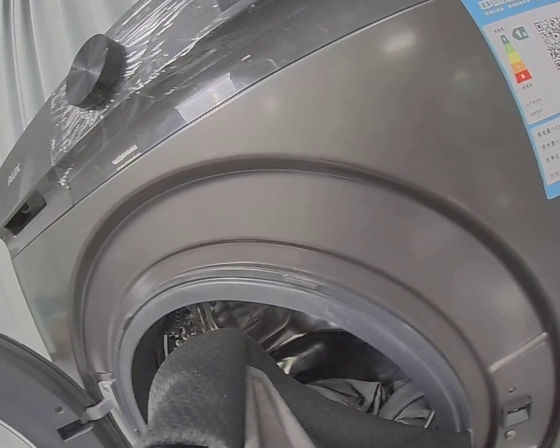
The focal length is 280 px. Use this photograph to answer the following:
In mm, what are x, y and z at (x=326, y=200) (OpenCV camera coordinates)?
(26, -13, 158)

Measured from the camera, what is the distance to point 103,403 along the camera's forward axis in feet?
0.825

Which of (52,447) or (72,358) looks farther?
(72,358)

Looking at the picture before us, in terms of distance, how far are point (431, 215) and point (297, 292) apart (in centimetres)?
8.7

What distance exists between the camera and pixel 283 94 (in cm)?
14.7

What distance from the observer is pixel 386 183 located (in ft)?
0.478

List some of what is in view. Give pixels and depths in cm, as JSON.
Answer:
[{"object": "washing machine", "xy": [357, 162], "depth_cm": 14.7}]

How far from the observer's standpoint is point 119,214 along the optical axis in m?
0.201

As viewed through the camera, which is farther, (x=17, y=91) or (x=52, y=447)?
(x=17, y=91)

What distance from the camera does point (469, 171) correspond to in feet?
0.430

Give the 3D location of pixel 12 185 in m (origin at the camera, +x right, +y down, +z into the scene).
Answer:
(-0.319, -0.047, 0.246)

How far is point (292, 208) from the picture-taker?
0.543ft

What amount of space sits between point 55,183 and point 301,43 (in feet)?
0.795

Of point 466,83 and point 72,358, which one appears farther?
point 72,358

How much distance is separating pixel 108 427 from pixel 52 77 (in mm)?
1300

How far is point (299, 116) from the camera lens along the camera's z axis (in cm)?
14.9

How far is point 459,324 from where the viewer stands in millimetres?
152

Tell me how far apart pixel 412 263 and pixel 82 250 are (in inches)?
10.52
